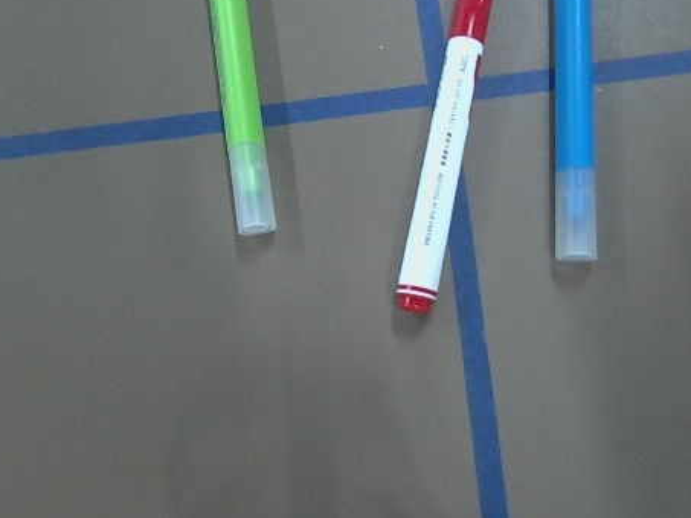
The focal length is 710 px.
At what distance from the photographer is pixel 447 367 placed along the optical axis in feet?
0.888

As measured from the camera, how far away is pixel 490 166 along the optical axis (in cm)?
28.5

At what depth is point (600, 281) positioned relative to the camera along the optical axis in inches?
10.62

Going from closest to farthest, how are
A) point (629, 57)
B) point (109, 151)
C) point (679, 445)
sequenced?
point (679, 445)
point (629, 57)
point (109, 151)

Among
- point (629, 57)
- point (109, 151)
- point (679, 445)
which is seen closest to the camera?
point (679, 445)

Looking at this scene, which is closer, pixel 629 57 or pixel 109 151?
pixel 629 57

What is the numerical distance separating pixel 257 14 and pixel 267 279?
0.119m

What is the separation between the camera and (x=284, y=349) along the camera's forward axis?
11.03 inches

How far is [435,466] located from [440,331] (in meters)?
0.051

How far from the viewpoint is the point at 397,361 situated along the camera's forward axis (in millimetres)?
274

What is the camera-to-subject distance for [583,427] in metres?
0.260

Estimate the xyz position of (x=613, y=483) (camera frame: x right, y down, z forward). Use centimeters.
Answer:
(9.8, 8.2, 25.4)

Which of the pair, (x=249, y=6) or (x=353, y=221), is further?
(x=249, y=6)

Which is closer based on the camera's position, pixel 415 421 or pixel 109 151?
pixel 415 421

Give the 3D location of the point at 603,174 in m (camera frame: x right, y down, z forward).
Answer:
(0.103, -0.034, 0.278)

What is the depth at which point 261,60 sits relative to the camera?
1.009ft

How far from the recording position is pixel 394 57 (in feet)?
0.984

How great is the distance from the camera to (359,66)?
30.1 cm

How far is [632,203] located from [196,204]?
17.7 cm

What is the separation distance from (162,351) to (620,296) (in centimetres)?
18.0

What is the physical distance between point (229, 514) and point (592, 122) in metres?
0.206

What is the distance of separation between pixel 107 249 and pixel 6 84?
0.300ft

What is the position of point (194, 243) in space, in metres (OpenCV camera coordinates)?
(-0.062, -0.007, 0.294)
